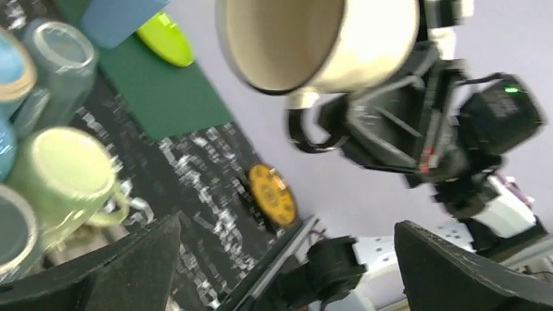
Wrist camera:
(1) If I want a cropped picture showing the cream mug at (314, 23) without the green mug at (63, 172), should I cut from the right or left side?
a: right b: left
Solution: b
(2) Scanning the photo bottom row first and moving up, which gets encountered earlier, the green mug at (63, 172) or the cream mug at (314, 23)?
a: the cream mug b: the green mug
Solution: b
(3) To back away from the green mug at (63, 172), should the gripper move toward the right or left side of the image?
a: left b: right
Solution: b
